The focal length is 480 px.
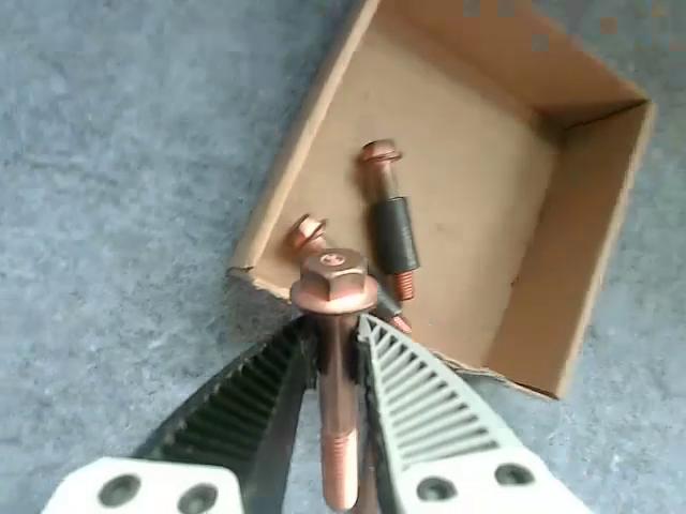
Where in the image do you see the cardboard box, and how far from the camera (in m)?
(535, 268), 0.267 m

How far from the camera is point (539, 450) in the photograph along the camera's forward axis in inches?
10.69

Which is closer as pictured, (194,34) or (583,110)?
(194,34)

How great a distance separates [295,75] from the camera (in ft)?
0.765

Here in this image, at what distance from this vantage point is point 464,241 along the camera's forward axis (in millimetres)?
260

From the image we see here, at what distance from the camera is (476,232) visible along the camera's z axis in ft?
0.864

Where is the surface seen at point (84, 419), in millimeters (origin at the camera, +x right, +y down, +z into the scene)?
(-102, 64, 192)

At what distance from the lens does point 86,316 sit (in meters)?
0.195

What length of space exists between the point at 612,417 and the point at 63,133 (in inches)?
12.86

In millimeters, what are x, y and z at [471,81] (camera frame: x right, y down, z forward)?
(70, -95, 264)

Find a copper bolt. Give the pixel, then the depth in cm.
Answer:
(333, 286), 11.1 cm

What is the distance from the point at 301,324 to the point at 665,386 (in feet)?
0.970

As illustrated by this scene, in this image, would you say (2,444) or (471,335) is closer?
(2,444)

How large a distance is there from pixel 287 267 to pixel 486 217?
0.116 metres

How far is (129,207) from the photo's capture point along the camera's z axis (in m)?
0.203

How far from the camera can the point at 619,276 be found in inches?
11.92

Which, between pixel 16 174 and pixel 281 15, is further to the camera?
pixel 281 15

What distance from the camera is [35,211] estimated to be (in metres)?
0.190

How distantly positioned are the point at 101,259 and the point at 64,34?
0.093m
